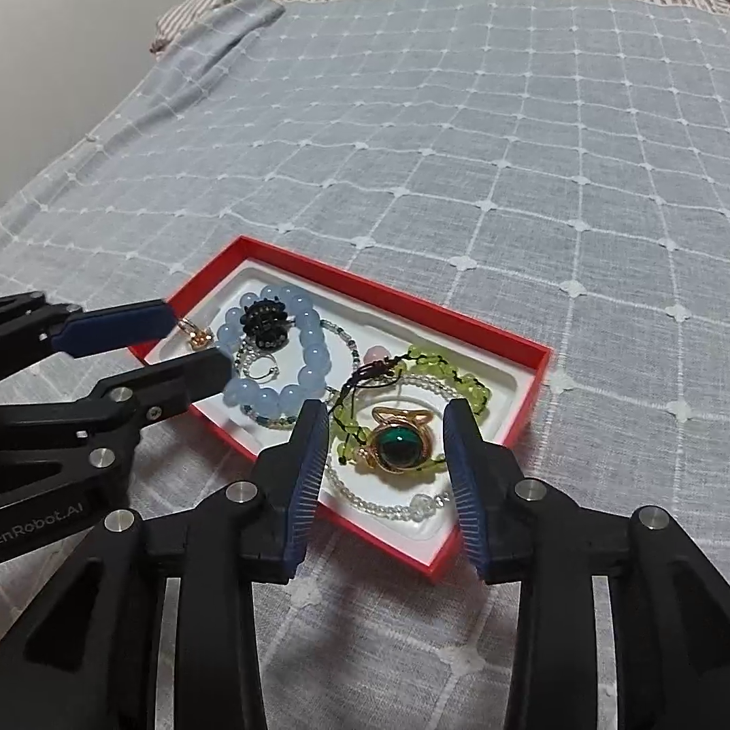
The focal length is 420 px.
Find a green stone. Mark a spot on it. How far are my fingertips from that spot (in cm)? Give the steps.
Where the fingertips would meet: at (392, 420), depth ~ 12.9 cm
Green stone: at (399, 445), depth ~ 13.8 cm
Ahead = object depth - fingertip depth = 13.8 - 12.9 = 0.9 cm
Right of the fingertips ~ 0.2 cm
Down from the fingertips ~ 1.2 cm
Straight-line distance = sqrt(ahead**2 + right**2 + down**2) = sqrt(0.9**2 + 0.2**2 + 1.2**2) = 1.5 cm
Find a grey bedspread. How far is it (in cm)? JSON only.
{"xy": [686, 200], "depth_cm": 29.2}
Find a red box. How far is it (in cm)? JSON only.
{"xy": [527, 356], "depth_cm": 15.4}
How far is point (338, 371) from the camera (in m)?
0.180
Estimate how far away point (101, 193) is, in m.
0.470
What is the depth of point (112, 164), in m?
0.541
